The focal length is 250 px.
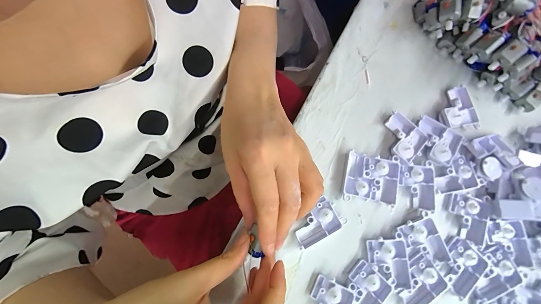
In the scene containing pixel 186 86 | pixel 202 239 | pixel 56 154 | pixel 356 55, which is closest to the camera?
pixel 56 154

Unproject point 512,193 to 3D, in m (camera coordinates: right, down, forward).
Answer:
(0.244, 0.042, 0.244)

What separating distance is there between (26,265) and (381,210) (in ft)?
1.133

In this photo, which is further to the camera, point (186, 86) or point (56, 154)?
point (186, 86)

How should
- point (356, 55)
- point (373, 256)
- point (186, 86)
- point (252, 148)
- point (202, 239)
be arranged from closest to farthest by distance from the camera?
point (252, 148), point (373, 256), point (186, 86), point (356, 55), point (202, 239)

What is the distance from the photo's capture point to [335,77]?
283 millimetres

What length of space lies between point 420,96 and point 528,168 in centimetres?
12.9

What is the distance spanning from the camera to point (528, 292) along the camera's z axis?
0.236 metres

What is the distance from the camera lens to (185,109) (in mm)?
266

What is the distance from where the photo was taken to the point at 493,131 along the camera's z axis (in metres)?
0.270

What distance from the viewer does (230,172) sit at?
224 millimetres

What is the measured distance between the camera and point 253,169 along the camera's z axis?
0.609 feet

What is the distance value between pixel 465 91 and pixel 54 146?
0.409 meters

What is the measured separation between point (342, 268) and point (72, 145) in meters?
0.270

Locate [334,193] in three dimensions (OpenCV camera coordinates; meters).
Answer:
(0.066, 0.043, 0.257)

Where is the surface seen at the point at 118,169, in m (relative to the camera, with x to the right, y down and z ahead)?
(-0.139, 0.016, 0.231)

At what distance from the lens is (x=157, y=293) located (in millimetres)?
181

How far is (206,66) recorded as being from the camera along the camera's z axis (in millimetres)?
265

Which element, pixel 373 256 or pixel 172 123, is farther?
pixel 172 123

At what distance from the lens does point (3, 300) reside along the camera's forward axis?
214 millimetres

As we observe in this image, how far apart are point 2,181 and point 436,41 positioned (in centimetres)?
43.8

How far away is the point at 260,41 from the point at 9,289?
0.325 m

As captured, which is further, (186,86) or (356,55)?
(356,55)
